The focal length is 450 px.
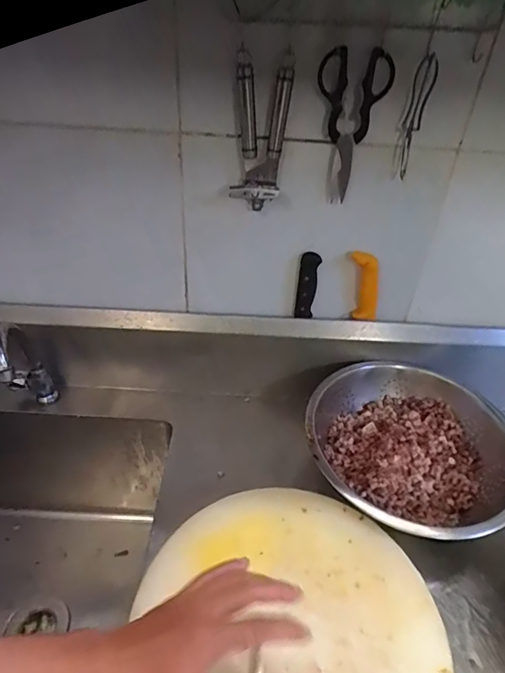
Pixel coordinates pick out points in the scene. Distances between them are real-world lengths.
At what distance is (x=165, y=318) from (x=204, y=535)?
0.382 metres

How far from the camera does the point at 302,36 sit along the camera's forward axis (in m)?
0.525

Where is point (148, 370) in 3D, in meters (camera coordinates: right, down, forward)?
(-0.209, 0.067, 0.909)

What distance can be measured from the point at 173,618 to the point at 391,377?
0.594m

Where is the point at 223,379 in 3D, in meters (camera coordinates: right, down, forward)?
(-0.058, 0.087, 0.917)

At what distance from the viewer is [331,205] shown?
694mm

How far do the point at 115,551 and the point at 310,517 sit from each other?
0.626 m

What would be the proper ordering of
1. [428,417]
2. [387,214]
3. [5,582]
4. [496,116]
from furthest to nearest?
1. [5,582]
2. [428,417]
3. [387,214]
4. [496,116]

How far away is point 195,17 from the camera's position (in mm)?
488

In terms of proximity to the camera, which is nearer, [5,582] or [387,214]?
[387,214]

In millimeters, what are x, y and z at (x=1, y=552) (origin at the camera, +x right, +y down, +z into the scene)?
(-583, 501, 1047)

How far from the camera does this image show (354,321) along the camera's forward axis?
83.6cm

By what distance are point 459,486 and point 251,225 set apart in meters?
0.539

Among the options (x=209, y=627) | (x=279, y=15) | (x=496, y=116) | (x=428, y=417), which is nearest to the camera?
(x=209, y=627)

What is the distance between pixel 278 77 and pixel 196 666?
620mm

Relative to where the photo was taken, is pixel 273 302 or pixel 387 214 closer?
pixel 387 214

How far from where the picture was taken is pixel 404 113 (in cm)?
59.8

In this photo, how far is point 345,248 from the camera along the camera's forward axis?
0.752m

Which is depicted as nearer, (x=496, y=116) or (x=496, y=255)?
(x=496, y=116)

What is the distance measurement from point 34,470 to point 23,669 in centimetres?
75.5

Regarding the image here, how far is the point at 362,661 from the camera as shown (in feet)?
1.661

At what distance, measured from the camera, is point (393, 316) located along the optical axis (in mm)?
832

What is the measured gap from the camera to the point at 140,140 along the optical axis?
2.072 feet
